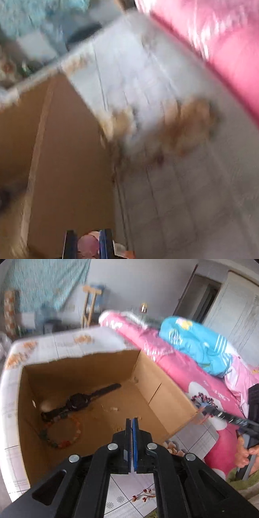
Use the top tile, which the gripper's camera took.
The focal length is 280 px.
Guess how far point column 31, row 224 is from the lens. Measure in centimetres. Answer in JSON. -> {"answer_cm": 13.9}
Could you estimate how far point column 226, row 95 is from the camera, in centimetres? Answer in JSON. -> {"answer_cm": 29.3}
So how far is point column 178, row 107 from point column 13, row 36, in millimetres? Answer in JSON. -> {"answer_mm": 2031}
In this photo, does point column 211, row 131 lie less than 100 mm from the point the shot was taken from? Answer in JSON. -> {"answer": false}
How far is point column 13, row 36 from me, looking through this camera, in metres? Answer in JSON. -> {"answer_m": 1.964}
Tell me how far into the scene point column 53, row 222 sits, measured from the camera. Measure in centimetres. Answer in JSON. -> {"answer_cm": 16.0}
